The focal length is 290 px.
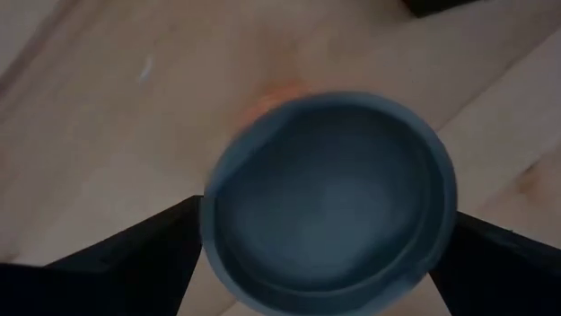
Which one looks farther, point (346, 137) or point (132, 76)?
point (132, 76)

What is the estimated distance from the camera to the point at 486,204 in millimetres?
140

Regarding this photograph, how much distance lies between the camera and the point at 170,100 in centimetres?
11.7

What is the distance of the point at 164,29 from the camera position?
0.357 feet

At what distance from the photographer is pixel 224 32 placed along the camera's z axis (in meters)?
0.110

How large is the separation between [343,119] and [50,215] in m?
0.139

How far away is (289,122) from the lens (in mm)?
72

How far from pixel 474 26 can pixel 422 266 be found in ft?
0.316

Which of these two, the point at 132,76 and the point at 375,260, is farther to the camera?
the point at 132,76

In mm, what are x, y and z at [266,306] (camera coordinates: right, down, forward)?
(-4, 42, 81)

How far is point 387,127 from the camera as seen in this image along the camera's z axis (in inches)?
2.92

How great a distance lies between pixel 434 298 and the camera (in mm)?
157

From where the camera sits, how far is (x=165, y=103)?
0.118 m

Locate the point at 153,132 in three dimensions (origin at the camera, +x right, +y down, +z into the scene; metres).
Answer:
(-0.053, -0.011, 0.122)

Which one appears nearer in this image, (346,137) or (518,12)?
(346,137)

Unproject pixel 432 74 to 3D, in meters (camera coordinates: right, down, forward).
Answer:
(0.063, -0.034, 0.118)

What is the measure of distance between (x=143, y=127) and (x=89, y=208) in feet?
0.157

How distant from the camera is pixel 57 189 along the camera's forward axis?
0.128m

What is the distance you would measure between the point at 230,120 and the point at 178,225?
0.053 meters

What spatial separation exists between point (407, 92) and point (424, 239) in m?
0.065

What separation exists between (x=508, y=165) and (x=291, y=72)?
11.1cm
